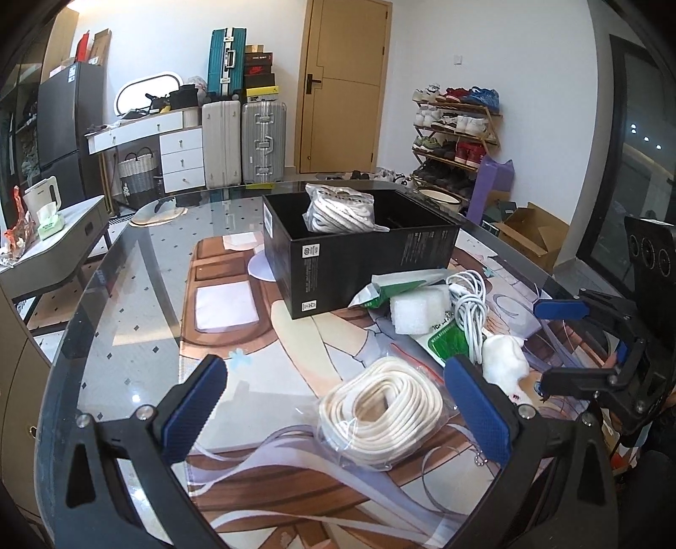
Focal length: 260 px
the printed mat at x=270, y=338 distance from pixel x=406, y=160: 2.541 m.
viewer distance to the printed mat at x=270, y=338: 0.201 m.
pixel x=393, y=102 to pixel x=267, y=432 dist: 2.882 m.
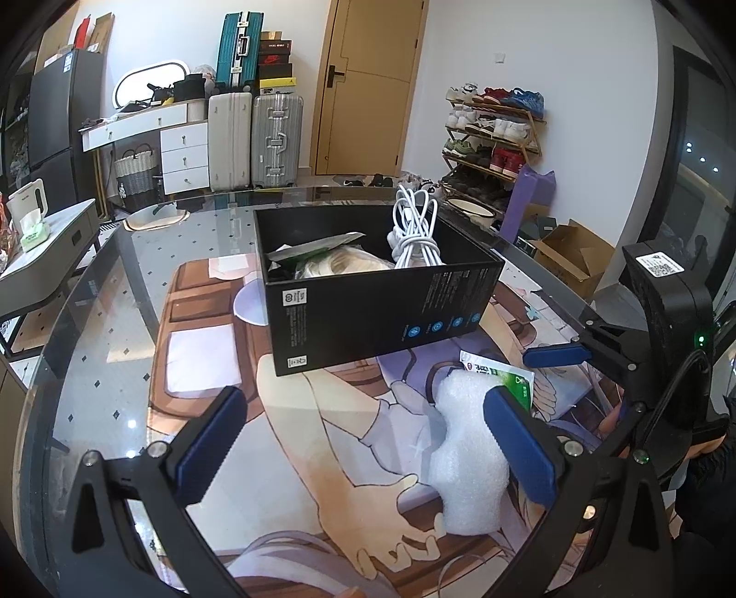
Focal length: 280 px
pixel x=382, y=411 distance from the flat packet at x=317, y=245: 0.121 m.
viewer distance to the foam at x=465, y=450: 0.126 m.
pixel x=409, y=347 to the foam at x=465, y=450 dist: 0.104 m.
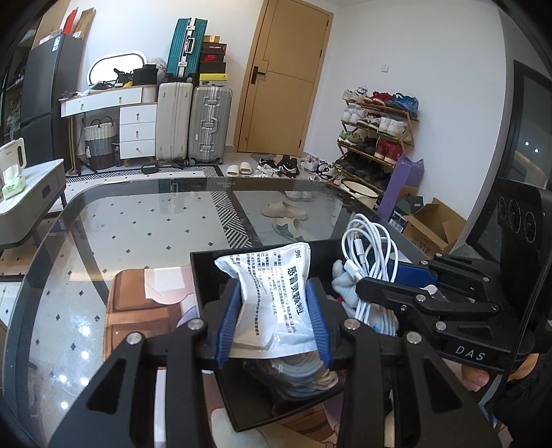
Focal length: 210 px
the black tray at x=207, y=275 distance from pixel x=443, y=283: 0.198 m.
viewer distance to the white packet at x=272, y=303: 0.118 m.
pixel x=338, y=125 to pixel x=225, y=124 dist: 1.228 m.
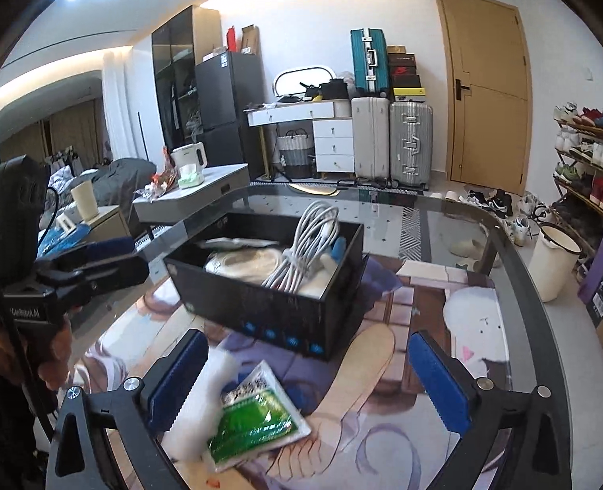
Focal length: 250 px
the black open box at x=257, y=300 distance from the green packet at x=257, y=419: 0.092 m.
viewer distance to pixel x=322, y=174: 2.222 m.
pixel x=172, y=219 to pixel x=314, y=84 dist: 1.881 m.
